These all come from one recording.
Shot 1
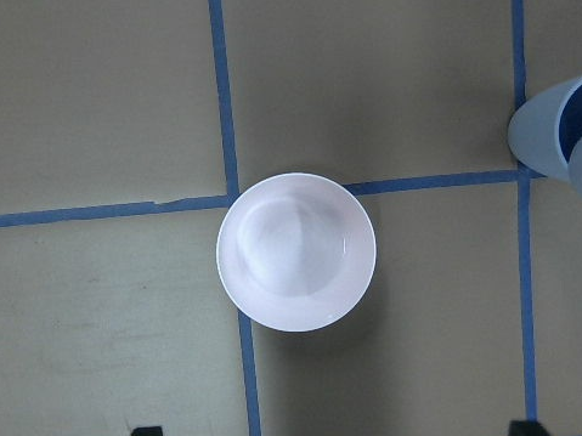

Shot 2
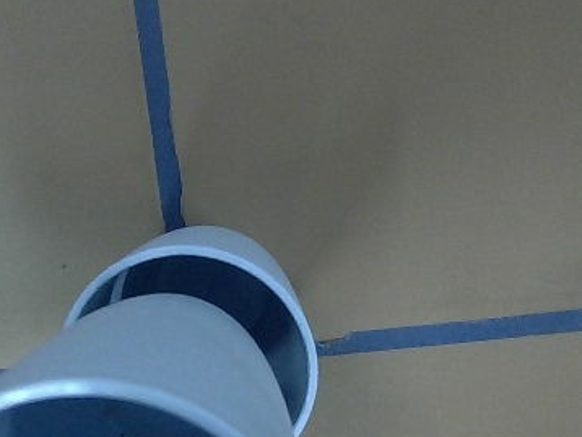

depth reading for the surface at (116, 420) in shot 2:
0.236m.
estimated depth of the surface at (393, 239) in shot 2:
0.328m.
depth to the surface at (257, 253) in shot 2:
0.298m.
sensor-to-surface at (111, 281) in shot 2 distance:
0.246m.
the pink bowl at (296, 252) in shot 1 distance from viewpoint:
0.462m.
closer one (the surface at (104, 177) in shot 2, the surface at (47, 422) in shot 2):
The surface at (47, 422) in shot 2.
